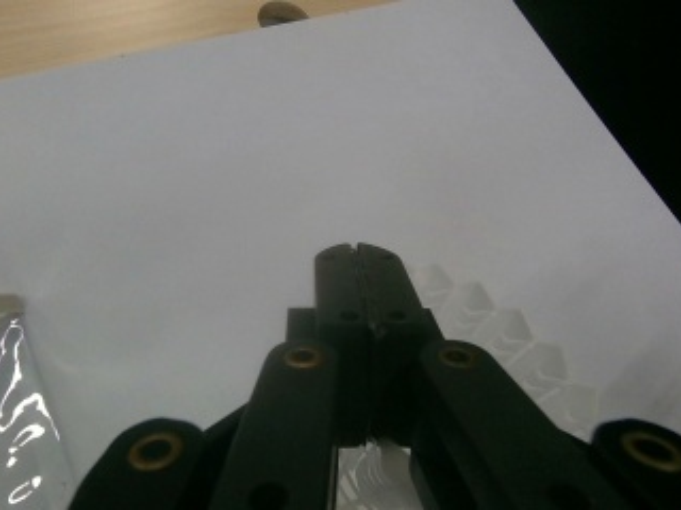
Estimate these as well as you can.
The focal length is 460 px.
[request] The spot at pixel x=56, y=190 further away than the spot at pixel x=524, y=262? Answer in JSON.
[reply] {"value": false}
[request] Please report the distance between the lens and the spot at pixel x=413, y=132. I need it in inches. Answer in JSON.
[reply] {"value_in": 15.2}
[request] From where this photo was taken, how far away is the spot at pixel x=643, y=300 in inches? Answer in JSON.
[reply] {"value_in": 15.9}
[request] The spot at pixel x=322, y=22: how much farther than the spot at pixel x=167, y=253 in inches? Answer in JSON.
[reply] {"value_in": 4.4}
[request] What depth does the camera see the spot at pixel x=469, y=251 at in inches? Answer in JSON.
[reply] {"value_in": 14.3}
